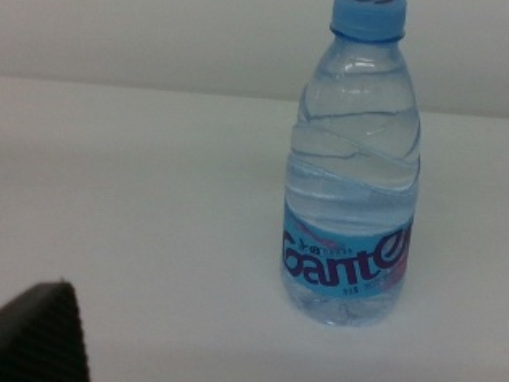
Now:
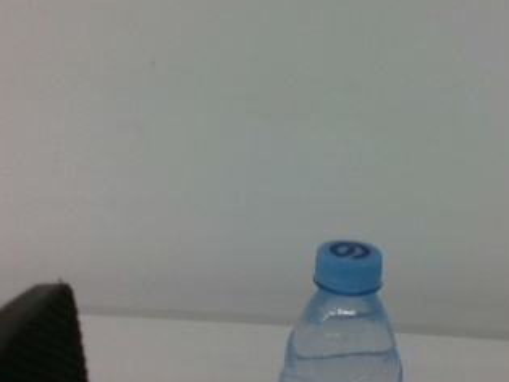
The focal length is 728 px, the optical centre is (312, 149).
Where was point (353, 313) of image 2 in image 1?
[371, 66]
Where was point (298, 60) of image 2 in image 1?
out of view
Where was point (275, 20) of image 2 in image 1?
out of view
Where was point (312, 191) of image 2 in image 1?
out of view
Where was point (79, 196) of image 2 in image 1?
out of view
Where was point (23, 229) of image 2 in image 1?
out of view
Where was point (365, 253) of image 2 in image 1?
out of view
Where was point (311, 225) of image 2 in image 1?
out of view
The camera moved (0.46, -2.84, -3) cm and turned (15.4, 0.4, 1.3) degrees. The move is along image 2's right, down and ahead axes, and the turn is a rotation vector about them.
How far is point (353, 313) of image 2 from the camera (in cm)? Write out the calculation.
Match in image 1: (371, 66)
Lens distortion: small
Without the rotation = (371, 66) rotated by (-15.4, -0.4, -1.3) degrees = (366, 262)
Shift in y = 262 - 313 = -51 px
Pixels from centre = 262 - 149 = 113 px
Depth = (focal length · move down - pixels from centre · move ahead) / shift = (728 · (-2.84) - 113 · (-3)) / (-51) = (-2067.52 - (-339)) / (-51) = -1728.52 / (-51) = 33.9 cm
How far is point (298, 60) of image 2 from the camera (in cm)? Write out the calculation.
Match in image 1: out of view, so can't triangulate
Depth ≈ 59.7 cm
